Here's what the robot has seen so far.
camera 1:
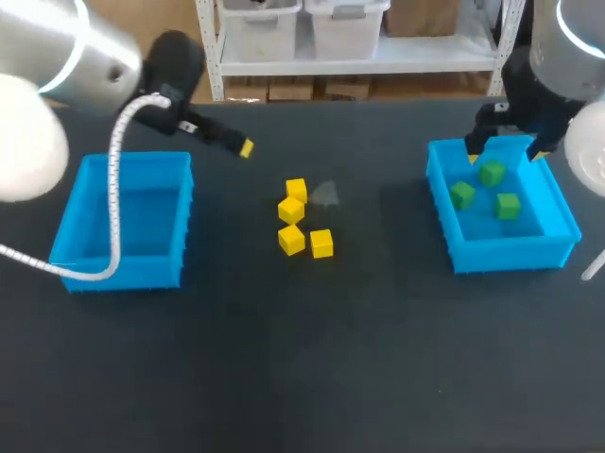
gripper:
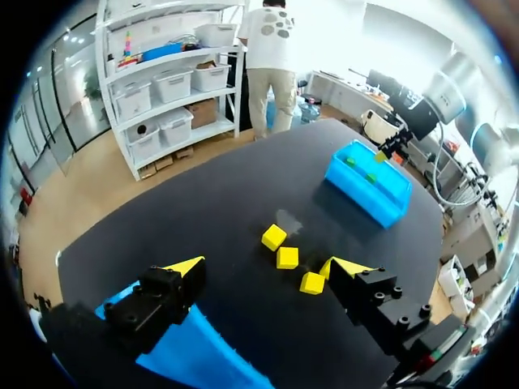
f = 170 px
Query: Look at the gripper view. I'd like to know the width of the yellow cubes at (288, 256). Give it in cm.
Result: 3.4 centimeters.
